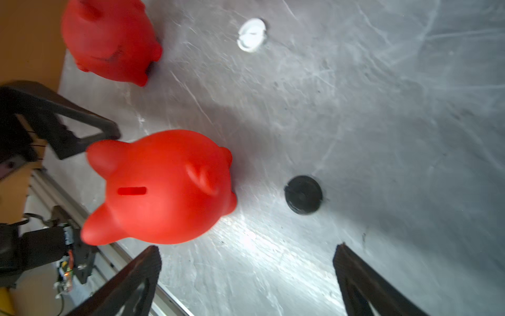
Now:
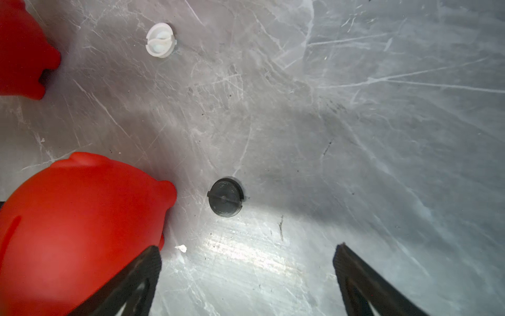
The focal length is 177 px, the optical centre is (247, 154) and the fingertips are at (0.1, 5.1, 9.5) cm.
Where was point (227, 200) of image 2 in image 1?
[305, 198]
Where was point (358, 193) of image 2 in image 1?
[481, 221]
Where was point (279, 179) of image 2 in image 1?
[369, 187]
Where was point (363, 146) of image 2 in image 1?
[497, 165]
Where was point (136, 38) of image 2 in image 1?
[228, 33]
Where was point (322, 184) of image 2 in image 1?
[427, 201]
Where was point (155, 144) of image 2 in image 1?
[235, 134]
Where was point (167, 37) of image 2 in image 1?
[258, 32]
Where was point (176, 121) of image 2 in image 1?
[258, 113]
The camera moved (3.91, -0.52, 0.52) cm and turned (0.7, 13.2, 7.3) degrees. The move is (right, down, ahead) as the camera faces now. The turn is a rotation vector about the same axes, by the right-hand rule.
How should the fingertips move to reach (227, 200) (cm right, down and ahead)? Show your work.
Same point in image 1: (305, 198)
Lens distortion: small
Without the rotation = (305, 198) rotated by (-0.7, -13.2, -7.3) degrees = (267, 193)
Disparity in x = 267 - 227 = 40 px
Pixels from centre = 267 - 247 = 20 px
Depth = (focal length * move right - pixels from centre * move ahead) / disparity = (177 * 3.91 - 20 * 0.52) / 40 = (692.07 - 10.4) / 40 = 681.67 / 40 = 17.0 cm
Right of the camera ~ -1.9 cm
Down from the camera ~ 4.1 cm
From the fingertips = (right, down, depth) - fingertips = (-1.9, 4.1, 17.0) - (0.1, 5.1, 9.5) = (-2.0, -1.0, 7.5) cm
Between the fingers? no
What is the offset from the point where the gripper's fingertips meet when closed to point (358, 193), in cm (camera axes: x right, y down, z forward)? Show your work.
Same point in image 1: (481, 221)
Lens distortion: small
Without the rotation = (481, 221) rotated by (-0.7, -13.2, -7.3) degrees = (399, 187)
Disparity in x = 399 - 358 = 41 px
Pixels from centre = 399 - 247 = 152 px
Depth = (focal length * move right - pixels from centre * move ahead) / disparity = (177 * 3.91 - 152 * 0.52) / 41 = (692.07 - 79.04) / 41 = 613.03 / 41 = 15.0 cm
Right of the camera ~ 9.4 cm
Down from the camera ~ 3.1 cm
From the fingertips = (right, down, depth) - fingertips = (9.4, 3.1, 15.0) - (0.1, 5.1, 9.5) = (9.3, -2.0, 5.5) cm
Between the fingers? no
